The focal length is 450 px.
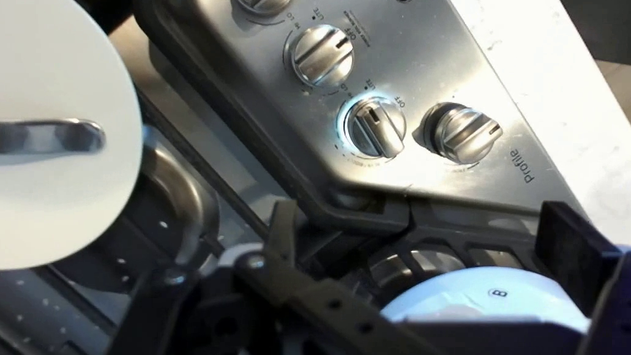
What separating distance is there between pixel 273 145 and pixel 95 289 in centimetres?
20.1

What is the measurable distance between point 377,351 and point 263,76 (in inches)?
10.69

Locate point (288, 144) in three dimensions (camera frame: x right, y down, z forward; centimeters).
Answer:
(-2.0, -2.5, 34.5)

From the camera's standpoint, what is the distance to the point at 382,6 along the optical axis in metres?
0.315

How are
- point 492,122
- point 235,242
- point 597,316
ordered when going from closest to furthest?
1. point 597,316
2. point 492,122
3. point 235,242

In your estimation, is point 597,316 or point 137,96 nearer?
point 597,316

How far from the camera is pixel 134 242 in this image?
0.363 metres

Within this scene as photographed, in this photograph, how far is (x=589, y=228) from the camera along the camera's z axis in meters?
0.131

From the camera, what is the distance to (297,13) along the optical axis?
1.025 ft

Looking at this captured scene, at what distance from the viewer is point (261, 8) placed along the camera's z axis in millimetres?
286

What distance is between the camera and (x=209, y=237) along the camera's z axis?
1.324 ft

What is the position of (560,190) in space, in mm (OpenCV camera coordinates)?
(205, 10, 369)

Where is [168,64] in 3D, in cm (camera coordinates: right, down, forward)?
(-11.4, -8.8, 35.0)

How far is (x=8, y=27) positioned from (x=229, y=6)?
5.13 inches

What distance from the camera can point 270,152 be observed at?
12.11 inches

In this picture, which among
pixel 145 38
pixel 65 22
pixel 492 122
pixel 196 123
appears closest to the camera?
pixel 65 22

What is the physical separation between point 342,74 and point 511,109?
14.3 cm

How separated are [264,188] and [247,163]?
2.8 centimetres

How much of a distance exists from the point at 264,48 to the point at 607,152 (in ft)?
0.977

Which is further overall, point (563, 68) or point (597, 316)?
point (563, 68)

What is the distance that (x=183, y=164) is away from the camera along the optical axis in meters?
0.372

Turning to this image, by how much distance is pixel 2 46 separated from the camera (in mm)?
272

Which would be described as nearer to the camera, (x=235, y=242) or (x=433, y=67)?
(x=433, y=67)
